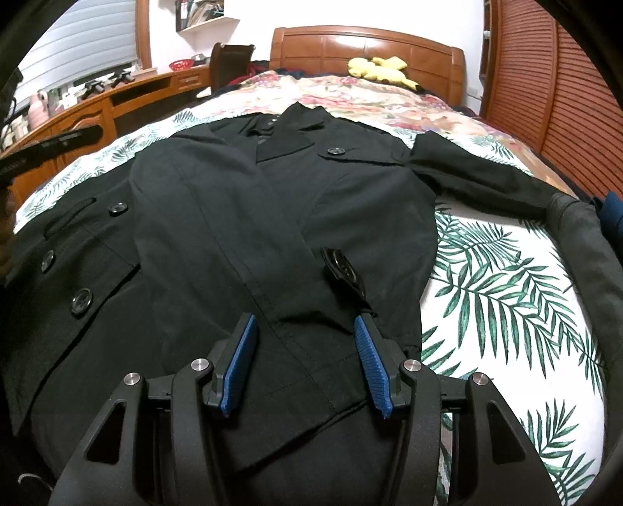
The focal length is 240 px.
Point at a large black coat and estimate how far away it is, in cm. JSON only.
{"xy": [218, 195], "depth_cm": 20.2}
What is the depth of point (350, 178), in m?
0.24
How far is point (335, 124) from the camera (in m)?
0.38
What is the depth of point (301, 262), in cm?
14.4
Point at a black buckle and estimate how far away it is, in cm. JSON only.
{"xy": [343, 269], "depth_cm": 13.2}
